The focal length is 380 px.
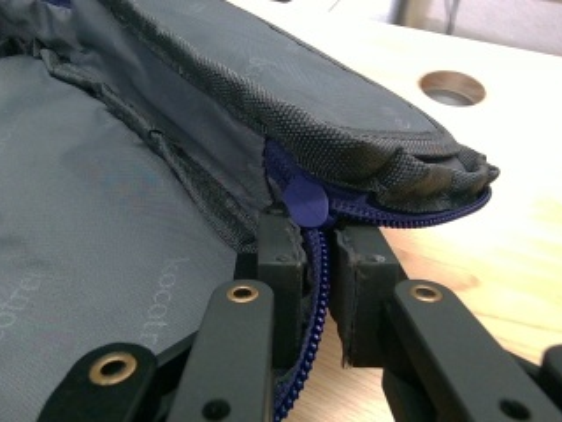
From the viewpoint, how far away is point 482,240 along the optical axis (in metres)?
0.193

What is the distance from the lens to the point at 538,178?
22.1cm

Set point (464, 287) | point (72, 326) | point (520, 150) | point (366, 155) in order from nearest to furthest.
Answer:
point (366, 155) → point (72, 326) → point (464, 287) → point (520, 150)

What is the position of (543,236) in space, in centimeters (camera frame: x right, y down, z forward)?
(13.5, 1.3, 19.5)

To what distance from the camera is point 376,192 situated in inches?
3.63

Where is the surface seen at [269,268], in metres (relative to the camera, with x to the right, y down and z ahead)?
(-0.002, 0.011, 0.076)

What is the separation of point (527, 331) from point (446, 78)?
210mm

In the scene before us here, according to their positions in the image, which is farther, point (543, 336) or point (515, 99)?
point (515, 99)

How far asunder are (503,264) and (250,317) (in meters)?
0.165

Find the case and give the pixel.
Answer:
(67, 218)

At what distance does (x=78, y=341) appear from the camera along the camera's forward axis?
137mm

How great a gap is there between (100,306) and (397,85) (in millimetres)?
246

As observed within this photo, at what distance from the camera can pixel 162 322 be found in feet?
0.484

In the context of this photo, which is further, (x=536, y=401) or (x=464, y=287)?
(x=464, y=287)

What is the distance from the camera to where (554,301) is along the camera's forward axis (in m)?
0.171

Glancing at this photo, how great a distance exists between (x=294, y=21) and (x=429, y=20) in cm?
139.9

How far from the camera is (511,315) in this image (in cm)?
16.7

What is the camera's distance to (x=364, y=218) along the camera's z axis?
0.304 feet
